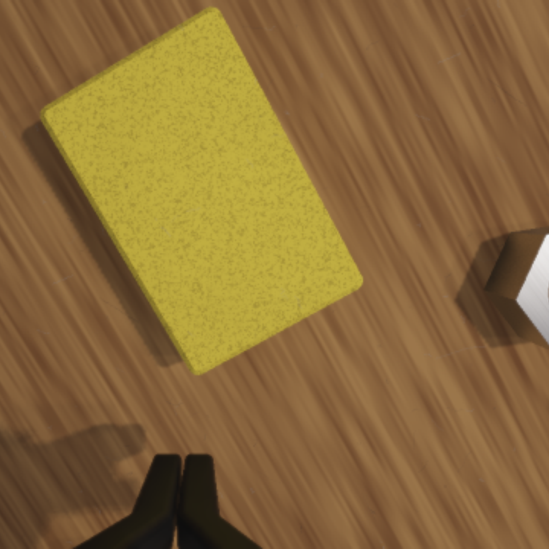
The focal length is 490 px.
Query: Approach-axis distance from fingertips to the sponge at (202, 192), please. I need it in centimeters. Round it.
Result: 2
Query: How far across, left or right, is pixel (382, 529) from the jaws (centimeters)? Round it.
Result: 7 right
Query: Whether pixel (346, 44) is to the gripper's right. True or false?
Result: True.
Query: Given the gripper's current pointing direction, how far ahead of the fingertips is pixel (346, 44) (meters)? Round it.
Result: 0.04
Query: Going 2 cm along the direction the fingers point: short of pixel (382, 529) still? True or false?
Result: True.
